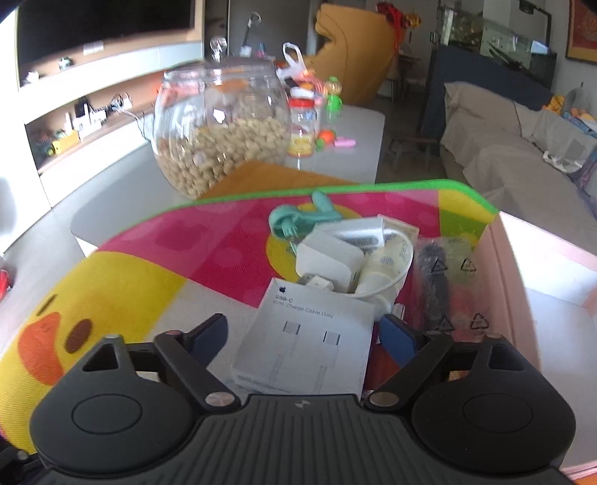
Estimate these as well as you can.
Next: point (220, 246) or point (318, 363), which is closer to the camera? point (318, 363)
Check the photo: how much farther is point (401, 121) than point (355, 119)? 56.0 inches
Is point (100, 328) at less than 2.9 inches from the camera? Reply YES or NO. NO
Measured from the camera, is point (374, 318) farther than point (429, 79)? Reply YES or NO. NO
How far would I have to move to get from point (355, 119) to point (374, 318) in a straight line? 41.0 inches
